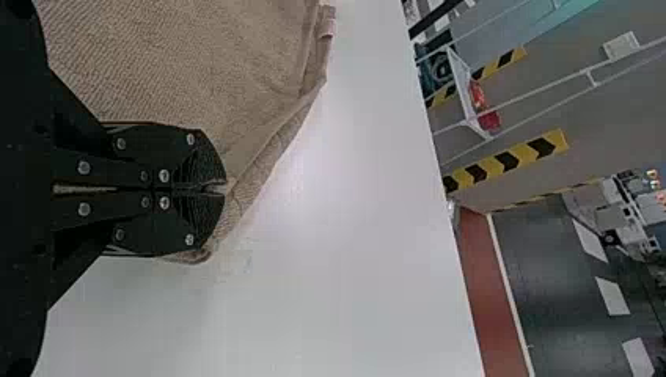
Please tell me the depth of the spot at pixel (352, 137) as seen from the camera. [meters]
roughly 0.373 meters

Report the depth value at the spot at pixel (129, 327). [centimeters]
roughly 17.4 centimeters

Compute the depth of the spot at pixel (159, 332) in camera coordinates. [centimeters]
roughly 18.3 centimeters

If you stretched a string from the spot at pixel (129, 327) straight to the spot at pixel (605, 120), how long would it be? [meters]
roughly 2.099 meters

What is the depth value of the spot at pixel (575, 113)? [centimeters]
roughly 174.3 centimeters

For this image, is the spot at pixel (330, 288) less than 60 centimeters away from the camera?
yes

